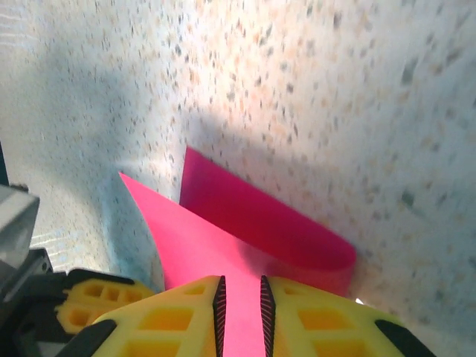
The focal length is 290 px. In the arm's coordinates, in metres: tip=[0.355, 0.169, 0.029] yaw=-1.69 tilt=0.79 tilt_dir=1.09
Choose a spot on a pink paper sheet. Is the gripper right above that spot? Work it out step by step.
Pink paper sheet: pixel (230, 230)
Going straight down, the gripper lands at: (283, 265)
Error right in the picture ≈ -0.029 m
Error up in the picture ≈ 0.006 m
Picture right, in the arm's axes = (cos(yaw), sin(yaw)) = (cos(-1.69), sin(-1.69)) = (-0.119, -0.993)
Picture up, in the arm's axes = (-sin(yaw), cos(yaw)) = (0.993, -0.119)
Move = error right × picture right + error up × picture up = -0.029 × (-0.119, -0.993) + 0.006 × (0.993, -0.119) = (0.009, 0.028) m
Target = tip + move = (0.355, 0.169) + (0.009, 0.028) = (0.364, 0.197) m
Distance to move = √(0.009² + 0.028²) = 0.029 m
Lined up (within 0.02 m)? 0.029 ≥ 0.02, so no
